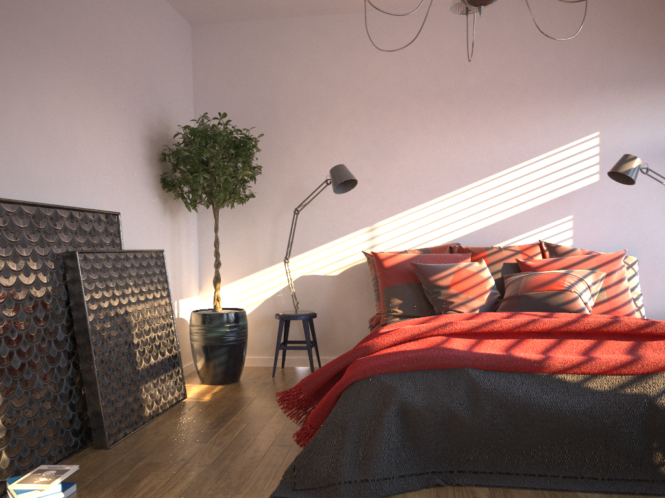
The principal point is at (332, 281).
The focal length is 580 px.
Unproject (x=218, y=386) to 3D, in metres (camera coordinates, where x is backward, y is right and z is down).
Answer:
(-4.23, -0.84, 0.78)

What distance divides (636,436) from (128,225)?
10.1ft

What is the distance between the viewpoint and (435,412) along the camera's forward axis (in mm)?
2397

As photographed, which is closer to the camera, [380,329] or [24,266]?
[24,266]

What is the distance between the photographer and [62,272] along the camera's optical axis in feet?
9.43

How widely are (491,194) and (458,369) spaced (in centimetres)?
247

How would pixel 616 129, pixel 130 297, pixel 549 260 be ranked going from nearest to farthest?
1. pixel 130 297
2. pixel 549 260
3. pixel 616 129

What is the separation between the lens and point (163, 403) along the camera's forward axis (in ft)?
11.8

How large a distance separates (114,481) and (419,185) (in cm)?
319

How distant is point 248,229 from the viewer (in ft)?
16.1

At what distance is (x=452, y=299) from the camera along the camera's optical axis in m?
3.80

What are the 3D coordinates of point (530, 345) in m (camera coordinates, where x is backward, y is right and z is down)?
(-2.65, 0.92, 0.30)

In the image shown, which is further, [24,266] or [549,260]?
[549,260]

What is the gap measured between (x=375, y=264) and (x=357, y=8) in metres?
2.09

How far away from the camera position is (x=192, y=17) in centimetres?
469

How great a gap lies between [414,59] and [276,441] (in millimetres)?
3231

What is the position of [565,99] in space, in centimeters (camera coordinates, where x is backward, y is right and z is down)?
(-449, 182, -141)

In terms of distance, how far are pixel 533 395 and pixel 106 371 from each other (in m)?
2.11

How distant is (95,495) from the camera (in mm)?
2365

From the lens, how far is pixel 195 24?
4.86m

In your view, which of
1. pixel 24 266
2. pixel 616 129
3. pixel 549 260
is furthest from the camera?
pixel 616 129

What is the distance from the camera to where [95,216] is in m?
3.21

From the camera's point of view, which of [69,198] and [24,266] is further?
[69,198]
